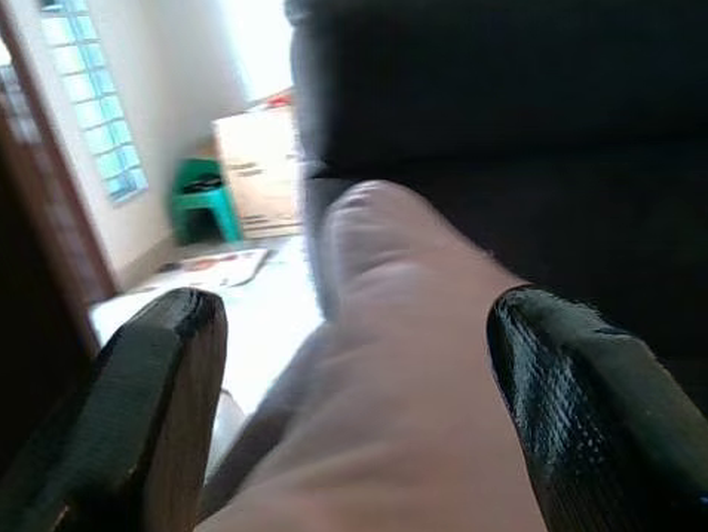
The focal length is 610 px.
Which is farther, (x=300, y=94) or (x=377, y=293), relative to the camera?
(x=300, y=94)

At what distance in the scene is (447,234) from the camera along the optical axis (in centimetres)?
43.5

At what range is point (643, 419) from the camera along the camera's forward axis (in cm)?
6.2

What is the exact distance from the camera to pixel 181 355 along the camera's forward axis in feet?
0.23

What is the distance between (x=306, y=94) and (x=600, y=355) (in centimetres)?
64.7

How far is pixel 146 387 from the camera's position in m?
0.07

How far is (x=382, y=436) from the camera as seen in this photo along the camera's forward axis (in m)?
0.21

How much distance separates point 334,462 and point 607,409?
150mm

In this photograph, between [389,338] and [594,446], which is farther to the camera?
[389,338]

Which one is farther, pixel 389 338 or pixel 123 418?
pixel 389 338

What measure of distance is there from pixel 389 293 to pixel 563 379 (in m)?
0.25

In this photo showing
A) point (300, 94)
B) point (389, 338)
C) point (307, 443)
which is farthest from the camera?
point (300, 94)

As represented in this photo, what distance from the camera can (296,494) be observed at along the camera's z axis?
185 mm

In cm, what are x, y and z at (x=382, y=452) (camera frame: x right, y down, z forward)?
(0.9, 6.3, 20.4)

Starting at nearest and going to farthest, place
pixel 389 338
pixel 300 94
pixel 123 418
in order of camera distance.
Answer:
pixel 123 418 → pixel 389 338 → pixel 300 94

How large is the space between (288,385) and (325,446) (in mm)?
401

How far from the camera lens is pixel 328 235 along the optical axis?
44.2 cm

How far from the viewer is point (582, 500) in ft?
0.24

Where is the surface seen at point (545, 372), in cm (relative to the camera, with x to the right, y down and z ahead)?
(2.5, 1.4, 8.2)

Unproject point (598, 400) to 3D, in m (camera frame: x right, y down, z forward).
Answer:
(0.027, 0.015, 0.067)

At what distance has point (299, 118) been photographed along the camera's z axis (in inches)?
27.66

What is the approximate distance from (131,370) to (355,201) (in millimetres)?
382

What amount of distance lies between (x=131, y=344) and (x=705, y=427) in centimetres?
6.4
